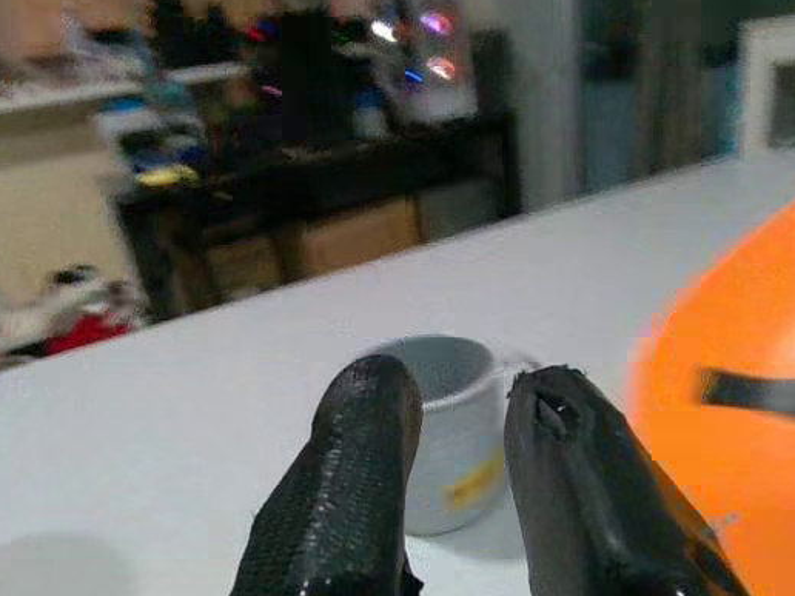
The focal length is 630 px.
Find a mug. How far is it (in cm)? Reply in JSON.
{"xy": [444, 422], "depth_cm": 29.5}
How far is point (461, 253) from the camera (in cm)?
80.7
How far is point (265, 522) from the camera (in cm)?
6.5
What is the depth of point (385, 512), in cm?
6.4
